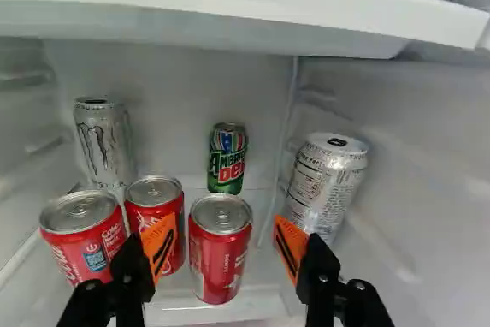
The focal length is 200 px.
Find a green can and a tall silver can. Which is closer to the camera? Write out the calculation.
Green can: at (228, 140), depth: about 31.4 cm
Tall silver can: at (331, 163), depth: about 18.2 cm
Compare the depths: 18.2 < 31.4
Answer: tall silver can
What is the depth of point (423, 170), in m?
0.154
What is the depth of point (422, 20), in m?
0.081
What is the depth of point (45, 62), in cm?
27.5
